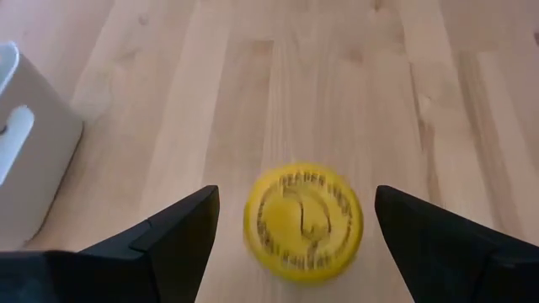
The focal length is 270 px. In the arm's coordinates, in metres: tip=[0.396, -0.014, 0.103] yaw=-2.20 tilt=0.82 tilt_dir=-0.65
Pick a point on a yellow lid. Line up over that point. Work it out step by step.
Yellow lid: pixel (301, 214)
Spot straight below the gripper: (296, 201)
Error right in the picture ≈ 0.001 m
Error up in the picture ≈ -0.005 m
Picture right, in the arm's axes = (cos(yaw), sin(yaw)) = (cos(-2.20), sin(-2.20)) = (-0.589, -0.808)
Picture up, in the arm's axes = (-sin(yaw), cos(yaw)) = (0.808, -0.589)
Move = error right · picture right + error up · picture up = 0.001 · (-0.589, -0.808) + (-0.005) · (0.808, -0.589) = (-0.005, 0.002) m
Goal = tip + move = (0.396, -0.014) + (-0.005, 0.002) = (0.391, -0.012) m
Length of the move = √((-0.005)² + 0.002²) = 0.005 m
Already lined up (within 0.02 m)? 0.005 < 0.02, so yes
